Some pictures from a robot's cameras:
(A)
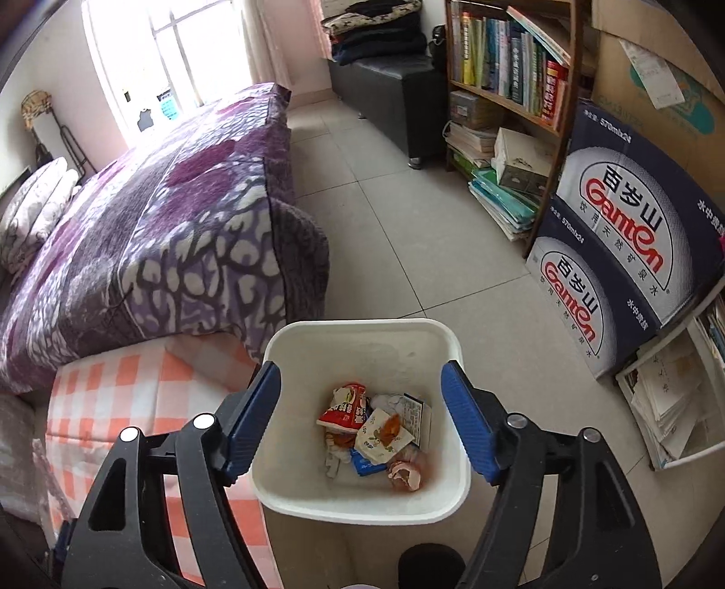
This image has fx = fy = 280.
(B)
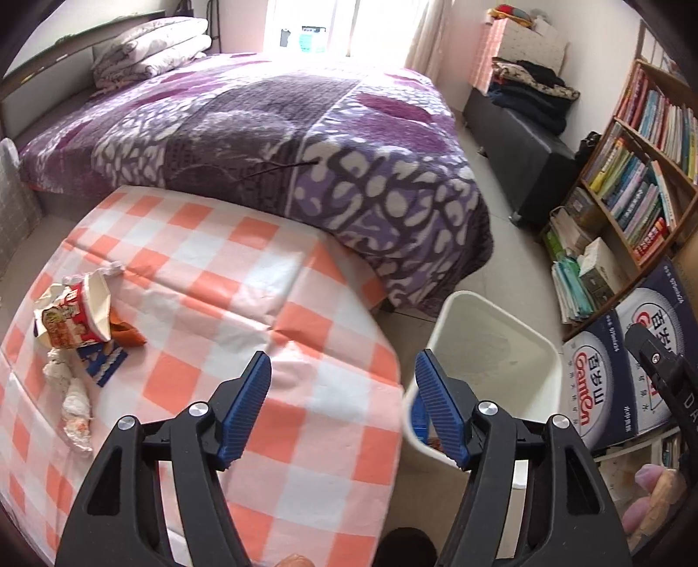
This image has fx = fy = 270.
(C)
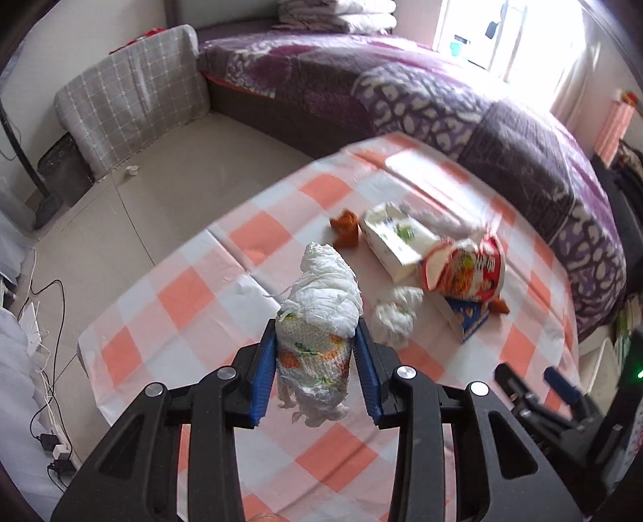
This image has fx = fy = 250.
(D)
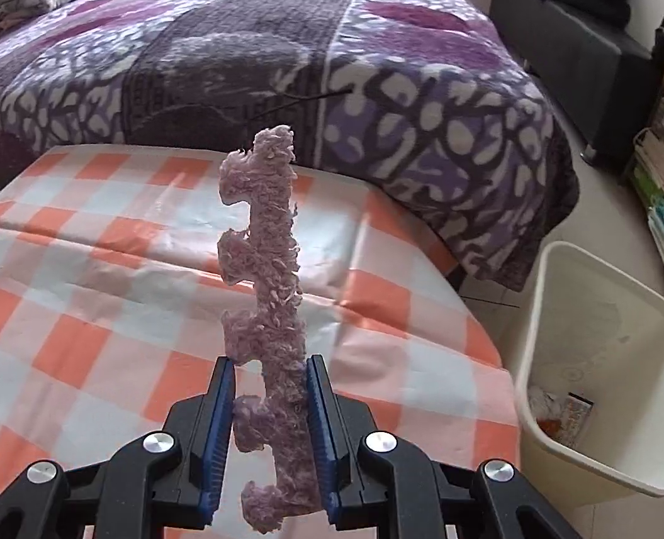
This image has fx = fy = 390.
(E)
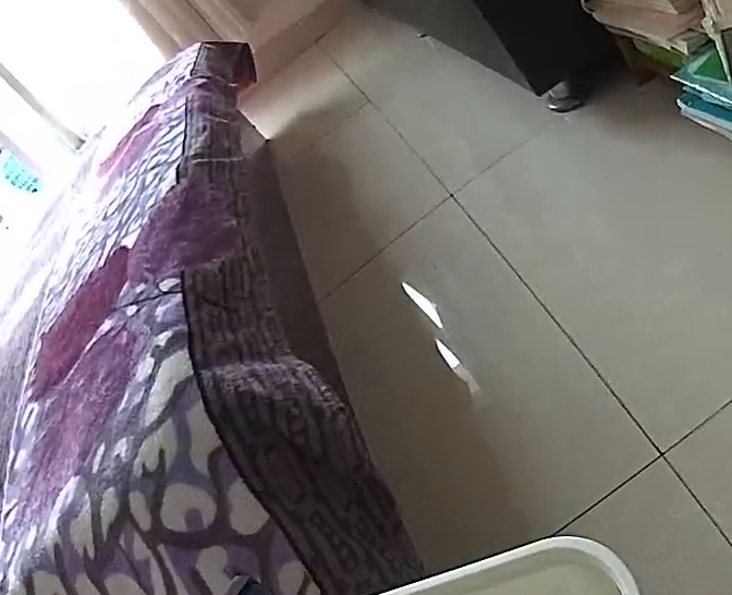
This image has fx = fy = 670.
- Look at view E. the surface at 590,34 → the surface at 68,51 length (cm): 195.3
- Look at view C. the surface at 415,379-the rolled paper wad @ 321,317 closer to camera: surface at 415,379
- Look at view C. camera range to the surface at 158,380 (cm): 19.3
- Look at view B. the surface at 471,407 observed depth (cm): 7.4
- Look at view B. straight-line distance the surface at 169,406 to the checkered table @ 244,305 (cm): 13.6
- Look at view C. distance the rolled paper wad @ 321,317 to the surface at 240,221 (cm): 22.3
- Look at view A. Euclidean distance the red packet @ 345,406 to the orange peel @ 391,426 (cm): 8.3
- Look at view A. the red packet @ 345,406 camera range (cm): 43.1
